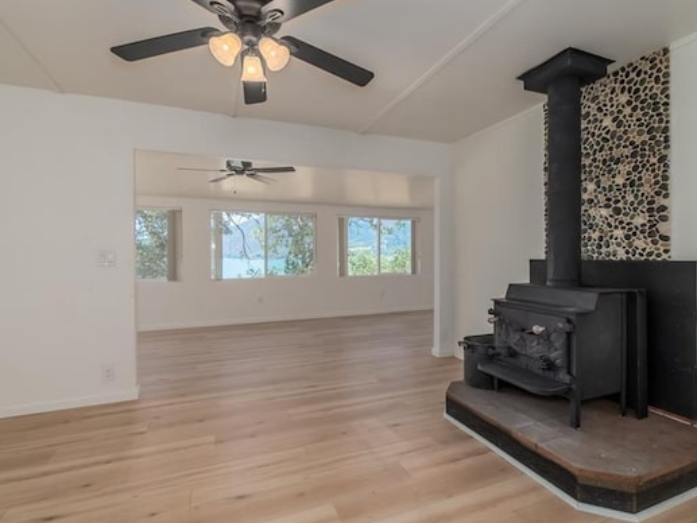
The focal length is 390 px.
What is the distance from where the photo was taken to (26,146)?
3.13 meters

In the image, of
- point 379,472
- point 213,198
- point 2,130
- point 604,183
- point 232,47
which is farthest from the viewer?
point 213,198

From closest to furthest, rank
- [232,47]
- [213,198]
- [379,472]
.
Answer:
1. [232,47]
2. [379,472]
3. [213,198]

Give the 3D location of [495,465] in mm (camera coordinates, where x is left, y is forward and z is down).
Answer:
(-841, 2171, 1163)

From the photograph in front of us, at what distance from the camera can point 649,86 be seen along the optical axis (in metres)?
2.34

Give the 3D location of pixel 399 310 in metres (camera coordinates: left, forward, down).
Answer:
(-1.13, 8.37, 1.06)

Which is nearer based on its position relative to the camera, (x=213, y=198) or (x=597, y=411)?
(x=597, y=411)

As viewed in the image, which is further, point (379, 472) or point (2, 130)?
point (2, 130)

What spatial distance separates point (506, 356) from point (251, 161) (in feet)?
9.17

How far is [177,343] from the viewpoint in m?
5.72

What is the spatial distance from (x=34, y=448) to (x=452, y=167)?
4.32 metres

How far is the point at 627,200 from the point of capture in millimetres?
2477

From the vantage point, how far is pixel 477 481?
2.02 m

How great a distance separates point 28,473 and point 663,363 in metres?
3.75

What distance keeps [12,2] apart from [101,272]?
6.28 ft

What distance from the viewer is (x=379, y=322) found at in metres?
7.01

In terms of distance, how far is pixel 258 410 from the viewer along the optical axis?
3.10 metres

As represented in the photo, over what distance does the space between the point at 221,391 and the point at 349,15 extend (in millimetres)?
3097

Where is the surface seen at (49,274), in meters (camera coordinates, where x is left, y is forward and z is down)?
(2.30, 3.21, 0.10)

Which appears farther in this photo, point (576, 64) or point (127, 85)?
point (127, 85)

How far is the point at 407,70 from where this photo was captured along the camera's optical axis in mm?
2636

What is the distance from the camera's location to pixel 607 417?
2274 mm

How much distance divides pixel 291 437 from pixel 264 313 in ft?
16.4
